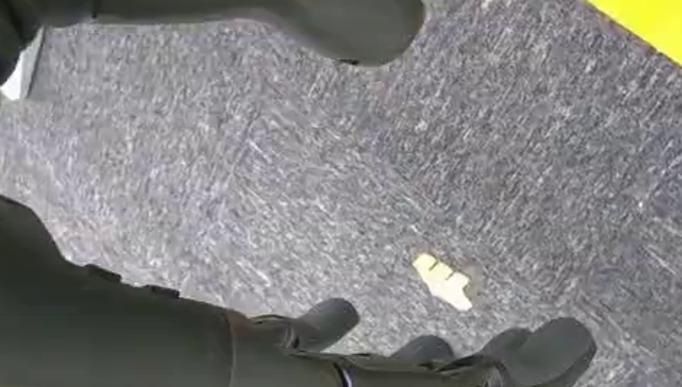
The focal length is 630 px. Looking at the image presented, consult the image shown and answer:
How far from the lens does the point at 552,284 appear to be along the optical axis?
74.7 centimetres

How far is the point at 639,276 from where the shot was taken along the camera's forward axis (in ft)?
2.230

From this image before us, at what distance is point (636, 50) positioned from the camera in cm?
62.4

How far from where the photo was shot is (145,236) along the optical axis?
1226 millimetres

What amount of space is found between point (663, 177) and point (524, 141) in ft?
0.533

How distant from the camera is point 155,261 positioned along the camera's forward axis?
1229mm

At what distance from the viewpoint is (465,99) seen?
2.483 feet

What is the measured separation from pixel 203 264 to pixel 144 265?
0.173m

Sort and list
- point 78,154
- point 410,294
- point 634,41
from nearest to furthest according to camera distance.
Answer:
point 634,41
point 410,294
point 78,154

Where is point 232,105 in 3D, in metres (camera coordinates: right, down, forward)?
(-0.164, -0.138, 1.001)

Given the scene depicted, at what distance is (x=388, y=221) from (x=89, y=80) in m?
0.667

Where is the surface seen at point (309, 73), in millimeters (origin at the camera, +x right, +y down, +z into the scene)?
(-42, -170, 894)

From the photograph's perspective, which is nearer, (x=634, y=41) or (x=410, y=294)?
(x=634, y=41)

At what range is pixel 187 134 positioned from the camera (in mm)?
1080

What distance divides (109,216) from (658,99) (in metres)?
1.029

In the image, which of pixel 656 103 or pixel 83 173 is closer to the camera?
pixel 656 103

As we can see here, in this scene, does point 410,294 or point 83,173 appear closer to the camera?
point 410,294

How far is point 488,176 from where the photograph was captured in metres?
0.763

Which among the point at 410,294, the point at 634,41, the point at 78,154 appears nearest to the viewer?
the point at 634,41

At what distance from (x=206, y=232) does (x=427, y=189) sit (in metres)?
0.457

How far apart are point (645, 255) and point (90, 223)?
1.065 m

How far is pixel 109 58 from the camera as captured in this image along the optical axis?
3.794 ft

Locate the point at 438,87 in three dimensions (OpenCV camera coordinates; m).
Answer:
(0.123, -0.133, 0.777)
